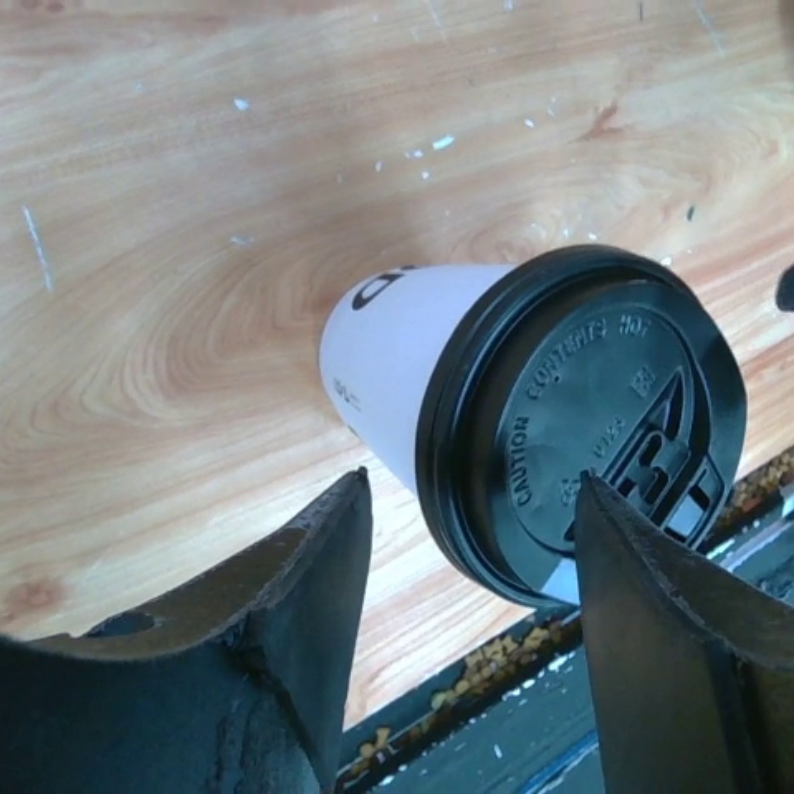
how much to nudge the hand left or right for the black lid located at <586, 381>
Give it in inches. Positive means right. +1.0
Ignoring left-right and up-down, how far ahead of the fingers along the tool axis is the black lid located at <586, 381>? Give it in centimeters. 2.2
